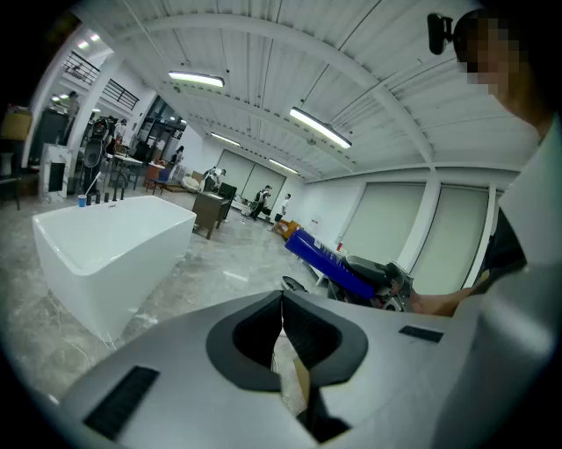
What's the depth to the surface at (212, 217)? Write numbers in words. two hundred twenty centimetres
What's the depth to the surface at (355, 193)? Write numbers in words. three hundred nine centimetres
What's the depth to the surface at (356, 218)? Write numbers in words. two hundred eighty-eight centimetres
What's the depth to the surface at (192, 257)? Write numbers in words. one hundred fifty-nine centimetres
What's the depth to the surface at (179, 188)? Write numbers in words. four hundred forty-one centimetres
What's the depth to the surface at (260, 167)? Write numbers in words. five hundred seventeen centimetres
